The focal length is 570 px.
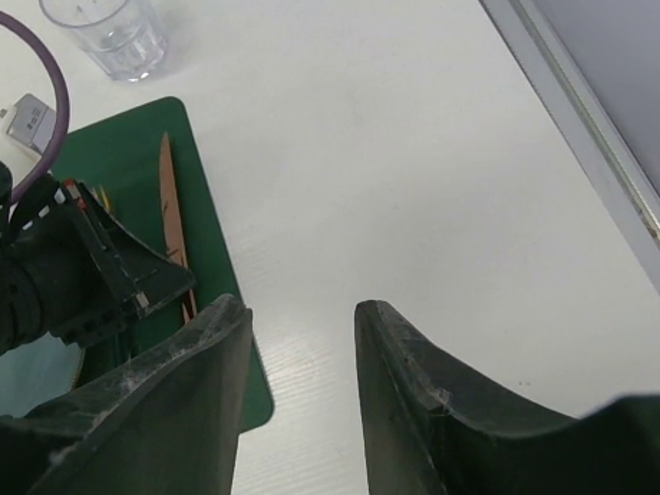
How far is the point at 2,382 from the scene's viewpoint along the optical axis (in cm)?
42.4

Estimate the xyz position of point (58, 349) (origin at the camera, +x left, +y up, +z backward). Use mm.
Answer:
(210, -78, -426)

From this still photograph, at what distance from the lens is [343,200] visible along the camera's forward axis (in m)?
0.46

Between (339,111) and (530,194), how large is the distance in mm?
171

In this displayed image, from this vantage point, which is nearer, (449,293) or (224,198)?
(449,293)

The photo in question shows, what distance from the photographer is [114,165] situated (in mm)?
482

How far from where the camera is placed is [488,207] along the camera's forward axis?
1.469 feet

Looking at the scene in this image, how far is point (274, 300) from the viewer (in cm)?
43.7

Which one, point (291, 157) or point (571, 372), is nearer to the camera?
point (571, 372)

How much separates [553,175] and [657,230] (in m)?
0.09

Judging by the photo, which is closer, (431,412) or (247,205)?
(431,412)

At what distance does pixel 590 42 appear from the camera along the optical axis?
0.50 meters

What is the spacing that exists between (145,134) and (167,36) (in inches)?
4.07

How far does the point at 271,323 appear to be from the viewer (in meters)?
0.43

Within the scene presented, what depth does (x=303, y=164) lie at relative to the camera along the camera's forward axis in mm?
471

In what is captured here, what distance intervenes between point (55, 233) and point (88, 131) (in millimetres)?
199

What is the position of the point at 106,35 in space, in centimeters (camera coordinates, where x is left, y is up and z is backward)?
(18.0, 17.1, -44.3)
